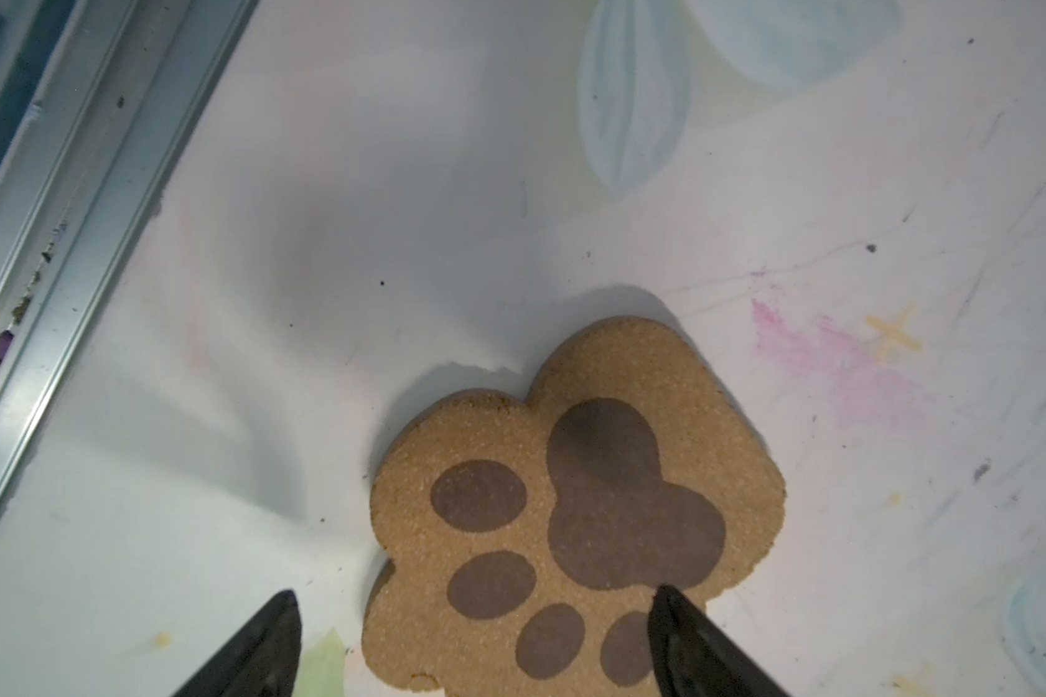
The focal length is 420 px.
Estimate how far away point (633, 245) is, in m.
0.109
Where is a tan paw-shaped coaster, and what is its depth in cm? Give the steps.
Position in the image: (577, 513)
Opposite edges: (371, 510), (783, 510)
Apparent size = 783 - 371 = 412 px
Actual size ≈ 12.2 cm
Distance from the camera = focal length · actual size / apparent size = 420 · 12.2 / 412 = 12.4 cm
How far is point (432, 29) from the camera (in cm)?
9.3
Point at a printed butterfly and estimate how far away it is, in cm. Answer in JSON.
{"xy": [635, 86], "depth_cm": 10.1}
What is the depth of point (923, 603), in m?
0.151
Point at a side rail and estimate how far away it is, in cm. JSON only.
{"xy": [52, 216], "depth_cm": 9.1}
